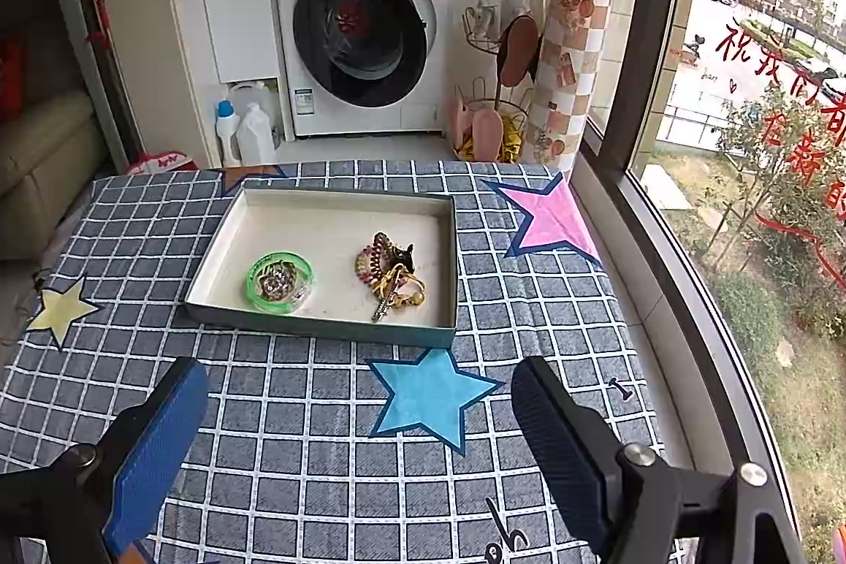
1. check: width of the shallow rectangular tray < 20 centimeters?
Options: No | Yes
No
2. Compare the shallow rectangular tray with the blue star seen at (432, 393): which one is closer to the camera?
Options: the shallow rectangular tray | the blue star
the blue star
